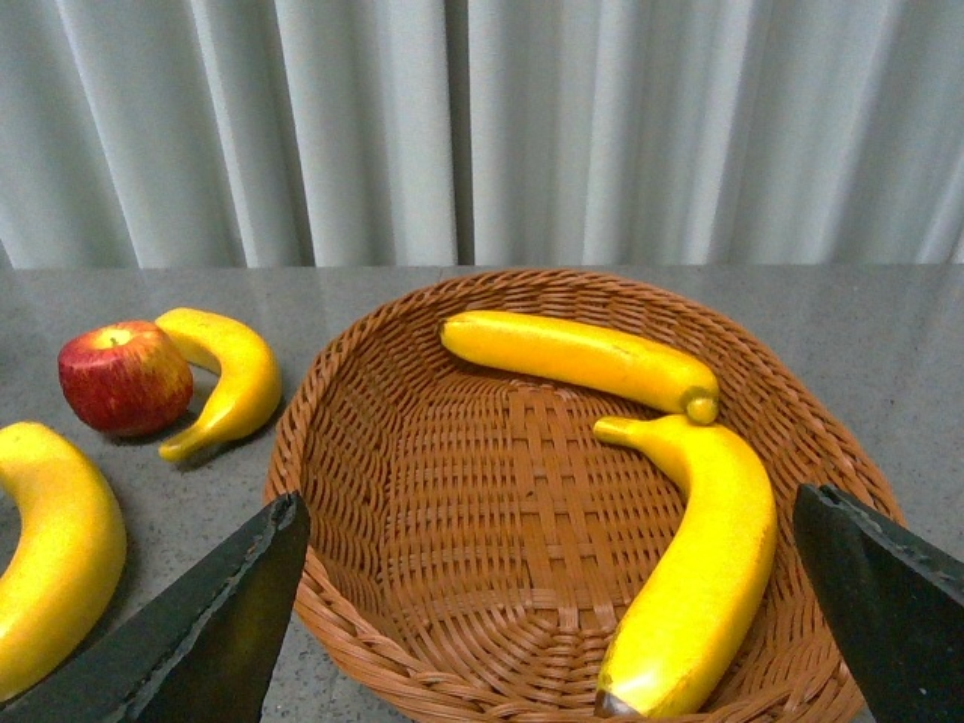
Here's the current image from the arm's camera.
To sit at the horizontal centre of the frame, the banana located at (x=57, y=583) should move right.
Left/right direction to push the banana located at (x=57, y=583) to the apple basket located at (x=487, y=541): right.
